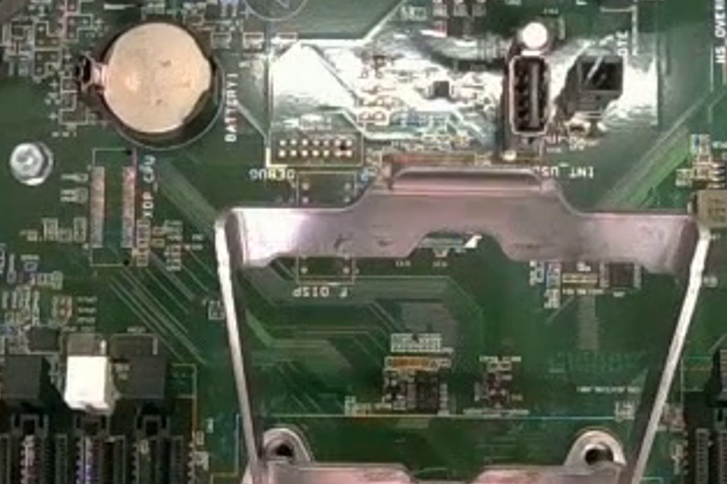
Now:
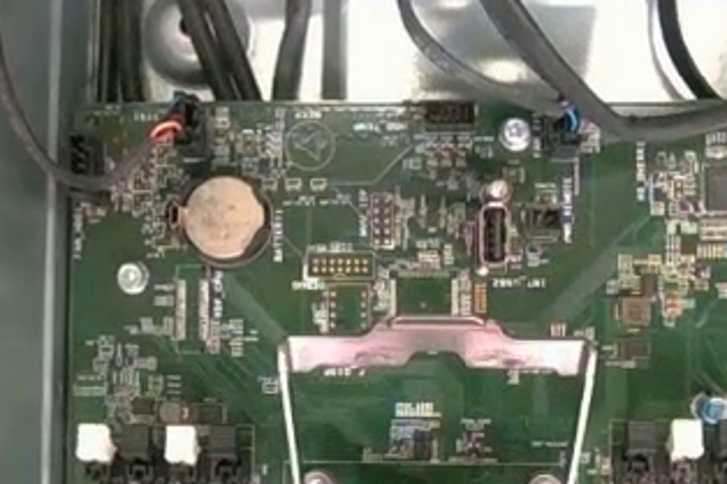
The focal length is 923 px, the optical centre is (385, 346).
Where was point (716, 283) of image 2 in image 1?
out of view
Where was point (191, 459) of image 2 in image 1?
[102, 404]
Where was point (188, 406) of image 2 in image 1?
[106, 338]
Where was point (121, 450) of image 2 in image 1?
[4, 392]
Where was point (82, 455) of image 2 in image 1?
out of view
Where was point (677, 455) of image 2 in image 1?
out of view
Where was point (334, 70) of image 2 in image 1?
out of view
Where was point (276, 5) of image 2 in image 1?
out of view
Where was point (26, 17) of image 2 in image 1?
out of view
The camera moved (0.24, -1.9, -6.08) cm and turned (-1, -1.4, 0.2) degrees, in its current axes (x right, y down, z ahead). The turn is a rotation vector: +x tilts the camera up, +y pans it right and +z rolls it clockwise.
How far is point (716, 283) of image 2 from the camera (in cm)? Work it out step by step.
Match in image 1: out of view, so can't triangulate
Depth: about 22.3 cm
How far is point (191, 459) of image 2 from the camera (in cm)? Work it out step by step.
Match in image 1: (102, 404)
Lens distortion: small
With the camera's turn undone = (102, 404) rotated by (1, 1.4, -0.2) degrees = (127, 388)
Parallax in y = 388 - 459 = -71 px
Pixels from centre = 388 - 346 = 42 px
Depth = (focal length * move down - pixels from centre * move ahead) / parallax = (923 * (-1.9) - 42 * (-6.08)) / (-71) = (-1753.7 - (-255.36)) / (-71) = -1498.34 / (-71) = 21.1 cm
